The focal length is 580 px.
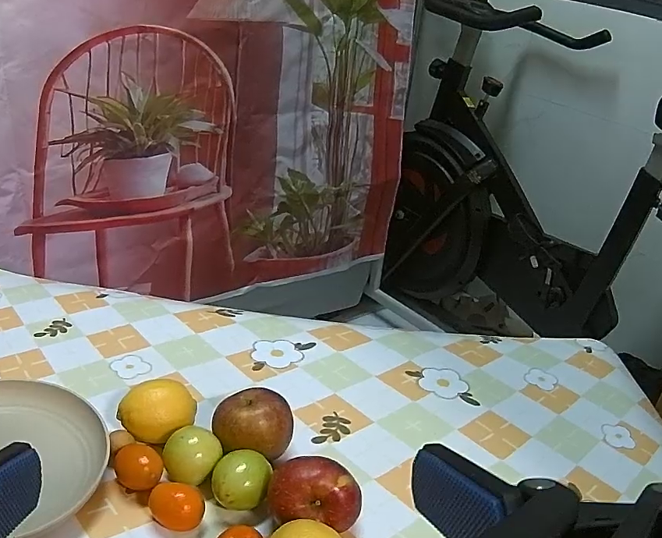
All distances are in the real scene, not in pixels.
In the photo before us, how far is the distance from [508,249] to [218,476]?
1.187 meters

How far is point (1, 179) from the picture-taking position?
870 mm

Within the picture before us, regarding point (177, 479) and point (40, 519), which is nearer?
point (40, 519)

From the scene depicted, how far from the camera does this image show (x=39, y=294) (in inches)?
26.24

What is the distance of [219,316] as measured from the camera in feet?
2.209

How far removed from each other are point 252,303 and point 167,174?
0.404m

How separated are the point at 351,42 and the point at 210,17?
367mm

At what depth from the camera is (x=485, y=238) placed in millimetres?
1492

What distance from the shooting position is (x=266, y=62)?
1.141 meters

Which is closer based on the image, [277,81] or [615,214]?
[277,81]

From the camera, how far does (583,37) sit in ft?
4.527

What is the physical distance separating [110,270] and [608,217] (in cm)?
124.5

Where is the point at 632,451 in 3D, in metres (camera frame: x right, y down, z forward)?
(0.314, 0.174, 0.514)

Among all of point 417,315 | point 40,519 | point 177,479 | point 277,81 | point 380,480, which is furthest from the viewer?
point 417,315

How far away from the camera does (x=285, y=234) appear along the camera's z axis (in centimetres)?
135.5

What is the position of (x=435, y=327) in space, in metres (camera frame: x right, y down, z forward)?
(0.280, 0.152, 1.531)

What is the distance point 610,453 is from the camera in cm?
51.1
